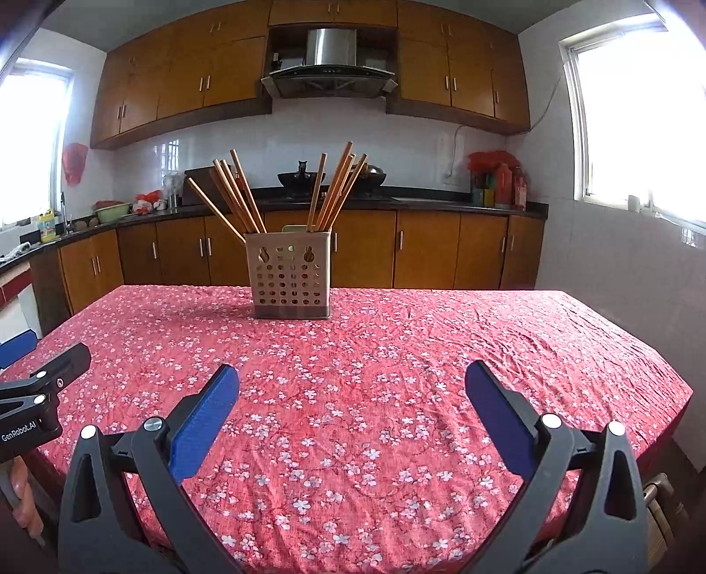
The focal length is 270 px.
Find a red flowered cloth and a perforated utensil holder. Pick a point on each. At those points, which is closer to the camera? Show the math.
Red flowered cloth: pixel (354, 455), depth ≈ 20.0 cm
Perforated utensil holder: pixel (287, 266), depth ≈ 40.6 cm
Compare the depths: 20.0 < 40.6
Closer: red flowered cloth
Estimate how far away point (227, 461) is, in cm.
17.8
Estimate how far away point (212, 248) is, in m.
1.477
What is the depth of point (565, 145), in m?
1.244
